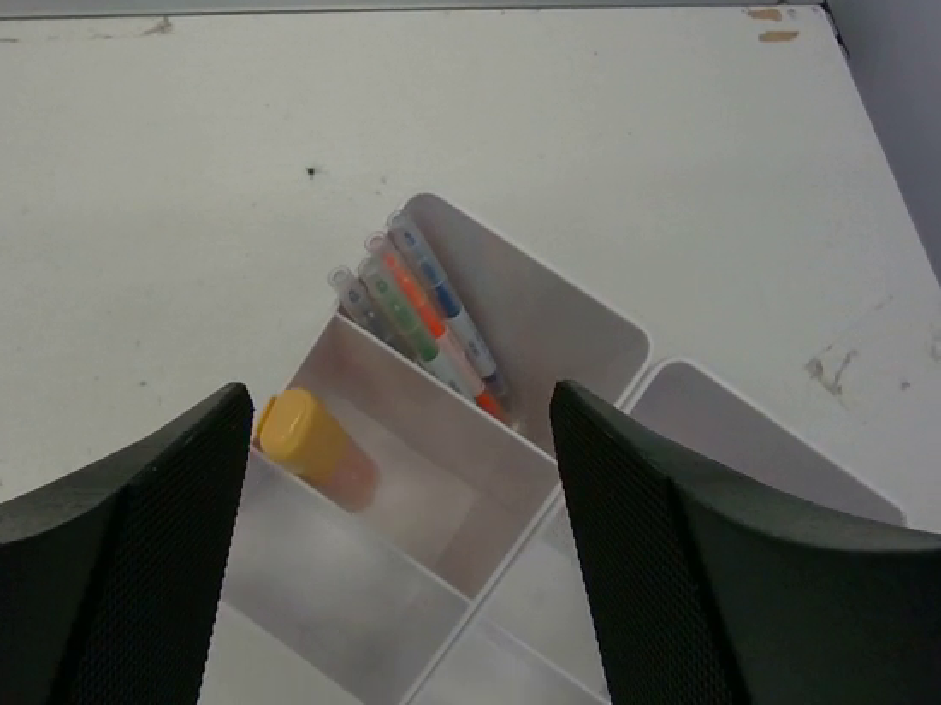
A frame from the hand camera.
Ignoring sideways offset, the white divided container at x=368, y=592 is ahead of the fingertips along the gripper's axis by 1 cm.
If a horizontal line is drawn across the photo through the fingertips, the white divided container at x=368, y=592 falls below it.
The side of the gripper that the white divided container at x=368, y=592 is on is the left.
